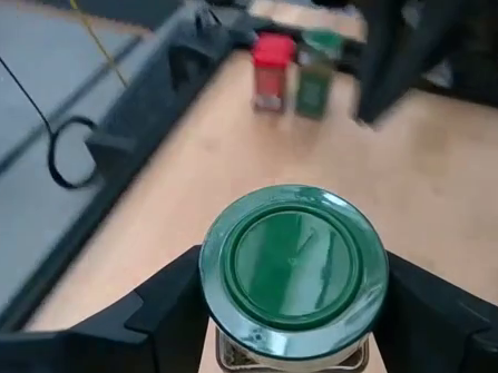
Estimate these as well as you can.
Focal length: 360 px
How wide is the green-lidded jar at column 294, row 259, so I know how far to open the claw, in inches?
1.7 in.

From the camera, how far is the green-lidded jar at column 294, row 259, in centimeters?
8.4 cm.

